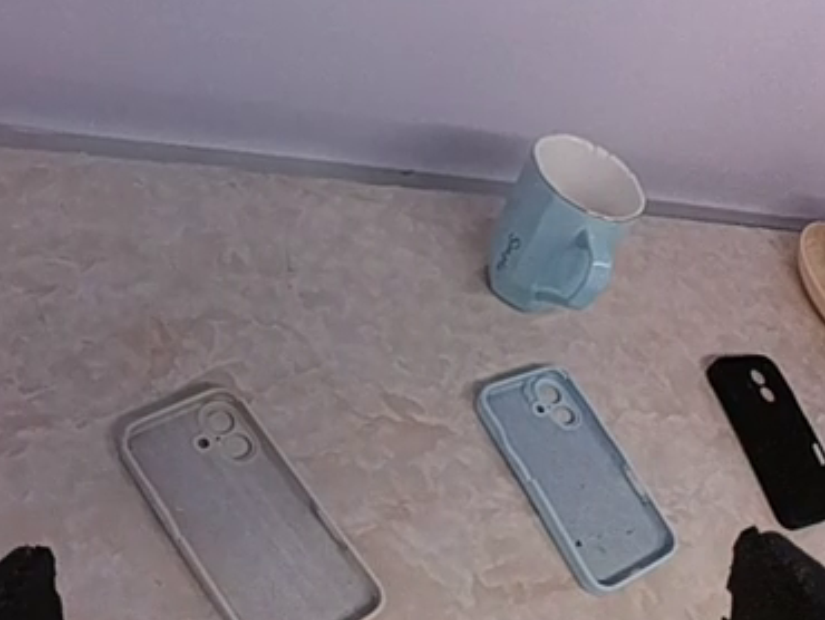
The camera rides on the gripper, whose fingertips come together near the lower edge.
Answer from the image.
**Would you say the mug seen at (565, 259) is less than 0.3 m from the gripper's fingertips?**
No.

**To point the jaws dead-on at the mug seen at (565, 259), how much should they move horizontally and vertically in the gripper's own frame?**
Right by 0.117 m and down by 0.166 m.

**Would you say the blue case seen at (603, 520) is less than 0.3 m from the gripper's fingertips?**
No.

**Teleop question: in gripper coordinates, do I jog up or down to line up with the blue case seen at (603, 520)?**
Down.

